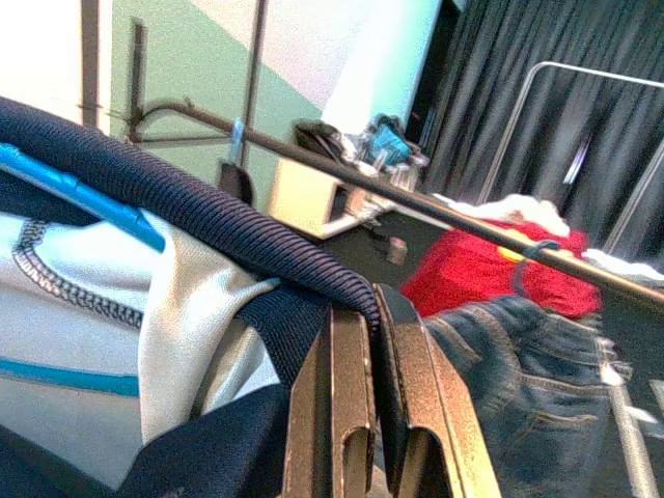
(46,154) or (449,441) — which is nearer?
(449,441)

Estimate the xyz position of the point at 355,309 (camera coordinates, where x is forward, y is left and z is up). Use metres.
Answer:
(0.088, -0.005, -0.014)

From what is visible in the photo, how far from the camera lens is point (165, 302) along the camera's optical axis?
0.106 metres

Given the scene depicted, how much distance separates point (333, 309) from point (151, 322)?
0.166ft

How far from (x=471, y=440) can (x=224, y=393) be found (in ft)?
0.213

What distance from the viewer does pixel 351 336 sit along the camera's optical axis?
0.080m

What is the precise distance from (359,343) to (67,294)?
0.098 metres

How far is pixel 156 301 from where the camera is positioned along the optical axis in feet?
0.347

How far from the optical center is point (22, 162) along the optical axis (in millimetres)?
115

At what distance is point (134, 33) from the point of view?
72.7cm

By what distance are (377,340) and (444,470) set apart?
0.028 metres

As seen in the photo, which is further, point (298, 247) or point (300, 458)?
point (298, 247)

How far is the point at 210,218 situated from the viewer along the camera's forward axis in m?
0.103

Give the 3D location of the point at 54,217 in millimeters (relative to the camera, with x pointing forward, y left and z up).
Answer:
(127, 84, 8)

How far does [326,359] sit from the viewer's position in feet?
0.249

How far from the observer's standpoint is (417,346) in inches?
3.11

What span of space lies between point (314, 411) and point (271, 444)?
0.033 metres

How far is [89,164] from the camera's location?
0.355ft

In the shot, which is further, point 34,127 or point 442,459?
point 34,127

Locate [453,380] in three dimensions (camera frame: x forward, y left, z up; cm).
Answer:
(7.3, -2.2, -2.4)
